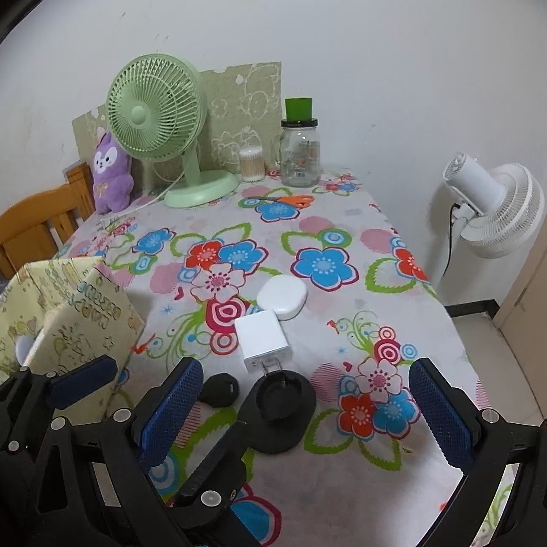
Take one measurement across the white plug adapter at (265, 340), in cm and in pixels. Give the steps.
Actual size ≈ 3.8 cm
Edges: (240, 347), (284, 335)
Apparent size = √((284 − 240)² + (347 − 335)²) = 46 px
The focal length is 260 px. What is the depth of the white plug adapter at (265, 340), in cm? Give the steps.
Depth = focal length × actual size / apparent size = 260 × 3.8 / 46 = 21.5 cm
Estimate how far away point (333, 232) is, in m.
0.372
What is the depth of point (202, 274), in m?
0.309
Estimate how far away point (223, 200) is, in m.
0.472
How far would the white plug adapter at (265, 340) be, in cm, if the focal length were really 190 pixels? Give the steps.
Depth = focal length × actual size / apparent size = 190 × 3.8 / 46 = 15.7 cm
